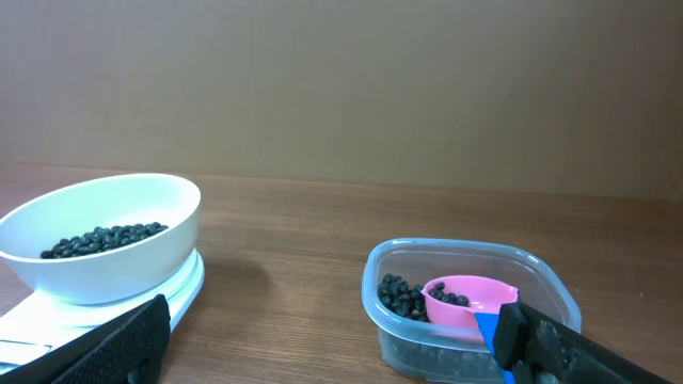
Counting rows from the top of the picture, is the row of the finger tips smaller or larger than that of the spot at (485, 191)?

Larger.

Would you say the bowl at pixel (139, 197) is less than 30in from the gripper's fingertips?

Yes.

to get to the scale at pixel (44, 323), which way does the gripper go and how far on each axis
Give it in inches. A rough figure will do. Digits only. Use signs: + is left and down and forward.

(10, 6, 6)

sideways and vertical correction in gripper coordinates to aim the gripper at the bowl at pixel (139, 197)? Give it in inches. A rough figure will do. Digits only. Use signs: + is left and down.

(9, 4)

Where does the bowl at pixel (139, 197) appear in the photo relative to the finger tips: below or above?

Above.

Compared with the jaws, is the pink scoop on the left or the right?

right

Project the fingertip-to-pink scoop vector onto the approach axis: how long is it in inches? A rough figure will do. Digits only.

7

